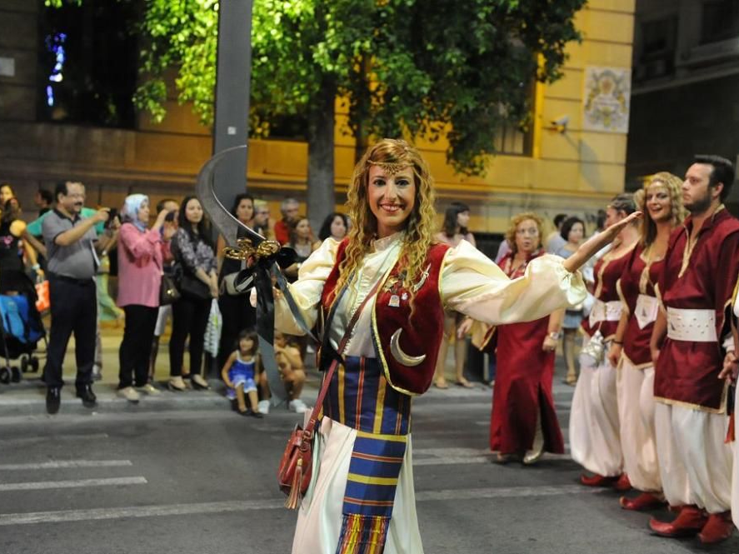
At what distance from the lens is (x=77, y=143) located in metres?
16.2

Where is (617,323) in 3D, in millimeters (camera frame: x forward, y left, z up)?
(7386, -1751, -329)

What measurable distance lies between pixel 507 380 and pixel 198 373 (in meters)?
3.86

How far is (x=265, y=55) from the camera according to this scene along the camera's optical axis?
1311 cm

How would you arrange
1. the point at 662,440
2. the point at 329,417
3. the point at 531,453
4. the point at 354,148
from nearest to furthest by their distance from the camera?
the point at 329,417 < the point at 662,440 < the point at 531,453 < the point at 354,148

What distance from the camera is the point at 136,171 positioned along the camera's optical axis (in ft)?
54.0

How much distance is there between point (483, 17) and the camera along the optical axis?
12858 mm

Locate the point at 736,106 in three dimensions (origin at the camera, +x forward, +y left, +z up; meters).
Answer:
(29.48, -10.30, 4.80)

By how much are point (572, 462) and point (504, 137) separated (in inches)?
488

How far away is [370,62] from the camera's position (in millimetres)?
15728

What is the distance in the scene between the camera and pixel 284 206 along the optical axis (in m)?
11.9

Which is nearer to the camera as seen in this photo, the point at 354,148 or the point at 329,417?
the point at 329,417

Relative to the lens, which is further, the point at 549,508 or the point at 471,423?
the point at 471,423

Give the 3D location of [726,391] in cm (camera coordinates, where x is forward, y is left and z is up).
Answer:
(592, -202, -65)

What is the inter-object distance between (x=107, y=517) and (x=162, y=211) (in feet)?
17.3

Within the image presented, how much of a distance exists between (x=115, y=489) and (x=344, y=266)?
11.4ft

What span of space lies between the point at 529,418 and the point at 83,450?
3.40 meters

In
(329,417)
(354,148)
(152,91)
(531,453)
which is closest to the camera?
(329,417)

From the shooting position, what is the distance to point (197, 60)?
44.7 feet

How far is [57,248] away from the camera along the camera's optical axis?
29.3 ft

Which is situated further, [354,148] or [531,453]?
[354,148]

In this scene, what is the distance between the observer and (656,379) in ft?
20.6

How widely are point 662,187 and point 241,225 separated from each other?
4.00m
